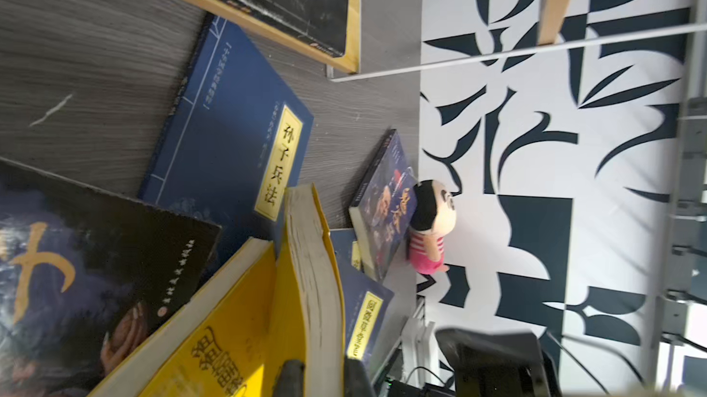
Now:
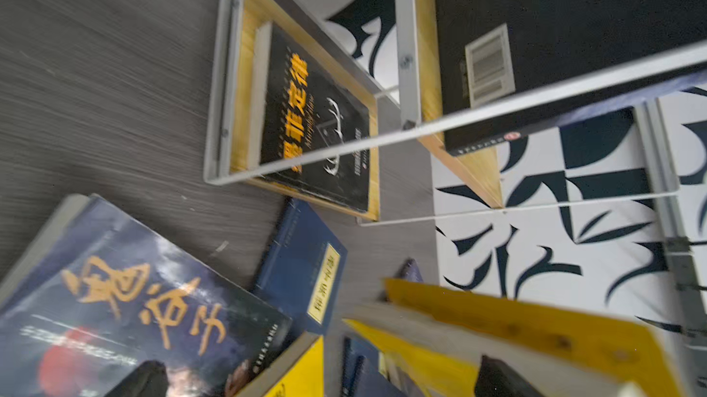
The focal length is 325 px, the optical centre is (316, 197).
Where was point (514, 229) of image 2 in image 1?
[511, 91]
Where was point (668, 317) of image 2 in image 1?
[660, 187]
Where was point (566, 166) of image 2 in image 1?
[590, 9]
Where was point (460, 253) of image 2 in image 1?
[444, 122]
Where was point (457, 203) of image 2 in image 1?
[450, 55]
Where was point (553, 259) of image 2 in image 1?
[549, 127]
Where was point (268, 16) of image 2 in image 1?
out of view
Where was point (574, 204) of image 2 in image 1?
[589, 58]
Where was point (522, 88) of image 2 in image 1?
out of view
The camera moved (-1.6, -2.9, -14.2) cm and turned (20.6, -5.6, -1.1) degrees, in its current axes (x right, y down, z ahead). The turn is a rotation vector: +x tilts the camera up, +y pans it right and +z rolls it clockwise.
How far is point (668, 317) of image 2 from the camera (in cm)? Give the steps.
Same point in image 1: (660, 187)
Lens distortion: small
With the camera's turn undone = (660, 187) rotated by (-20.6, 5.6, 1.1) degrees = (761, 323)
Shift in x = 761 − 668 = 93 px
Pixels from centre = 761 − 316 = 445 px
Depth = (focal length × move right − pixels from centre × move ahead) / shift = (325 × (-1.6) − 445 × (-14.2)) / 93 = (-520 − (-6319)) / 93 = 5799 / 93 = 62.4 cm
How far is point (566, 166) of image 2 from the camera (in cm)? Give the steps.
Same point in image 1: (590, 9)
Lens distortion: small, but non-square pixels can throw off triangulation
Estimated depth ≈ 77.0 cm
